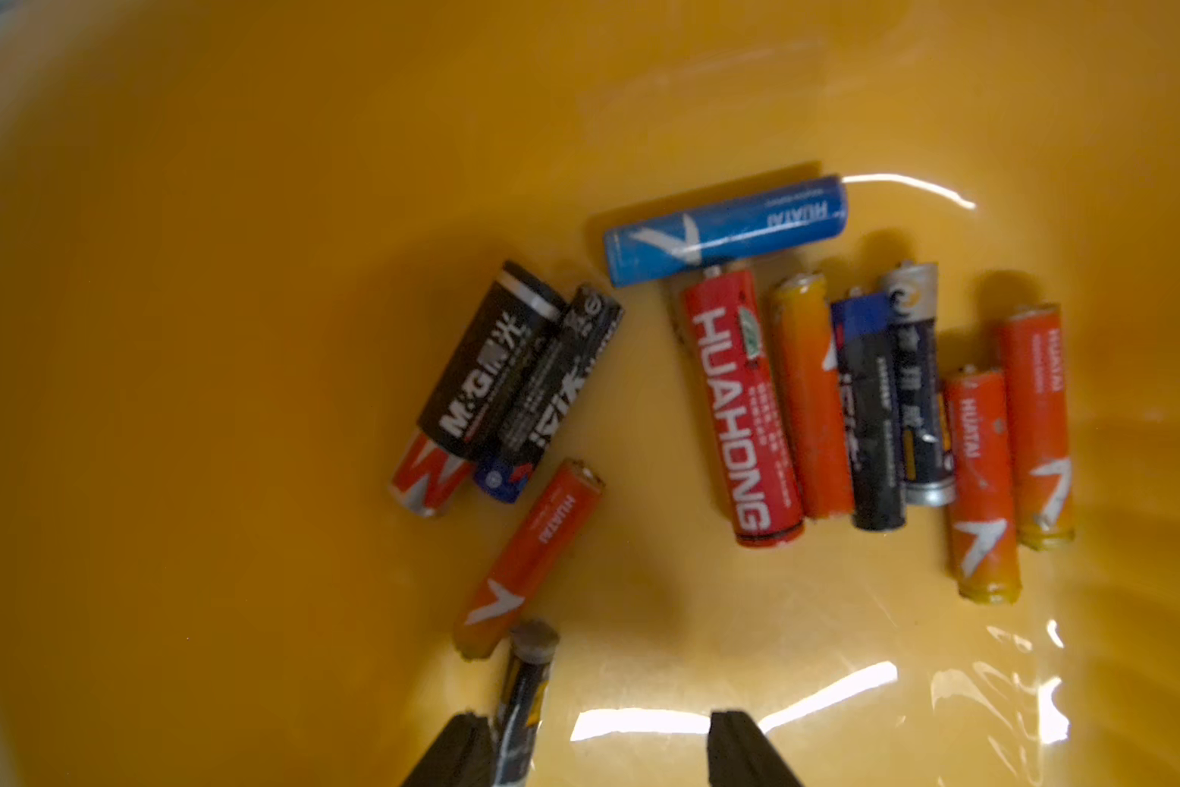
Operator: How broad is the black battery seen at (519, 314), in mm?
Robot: 12 mm
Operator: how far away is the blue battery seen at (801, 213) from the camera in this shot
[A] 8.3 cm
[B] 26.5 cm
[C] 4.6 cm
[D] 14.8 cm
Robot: [A] 8.3 cm
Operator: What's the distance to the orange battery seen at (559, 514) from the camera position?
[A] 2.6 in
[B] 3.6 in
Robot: [B] 3.6 in
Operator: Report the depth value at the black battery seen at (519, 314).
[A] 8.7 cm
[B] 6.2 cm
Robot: [A] 8.7 cm
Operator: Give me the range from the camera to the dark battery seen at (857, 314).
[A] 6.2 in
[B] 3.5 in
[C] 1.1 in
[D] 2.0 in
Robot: [B] 3.5 in
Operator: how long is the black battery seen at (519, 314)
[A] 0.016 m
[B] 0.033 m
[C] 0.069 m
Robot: [B] 0.033 m
